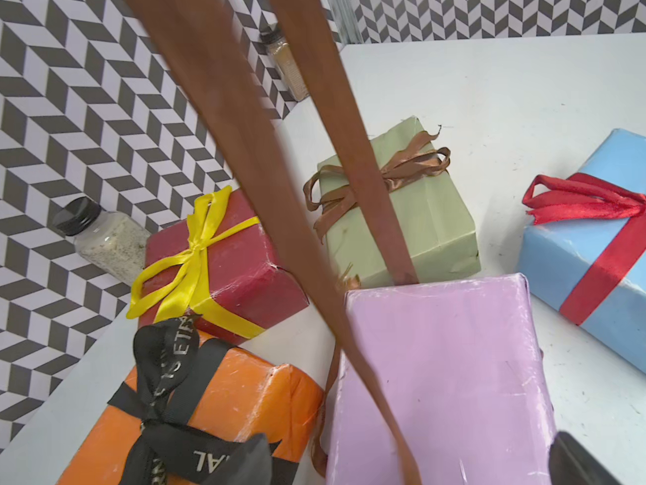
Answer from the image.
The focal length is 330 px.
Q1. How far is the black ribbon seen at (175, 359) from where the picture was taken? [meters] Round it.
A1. Estimated at 0.26 m.

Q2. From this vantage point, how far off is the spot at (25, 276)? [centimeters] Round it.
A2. 43 cm.

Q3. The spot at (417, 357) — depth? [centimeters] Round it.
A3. It's 21 cm away.

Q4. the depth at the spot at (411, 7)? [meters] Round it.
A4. Estimated at 0.62 m.

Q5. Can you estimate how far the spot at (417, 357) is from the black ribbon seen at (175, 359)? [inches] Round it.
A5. About 7 in.

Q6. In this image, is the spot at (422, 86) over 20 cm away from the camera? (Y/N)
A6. Y

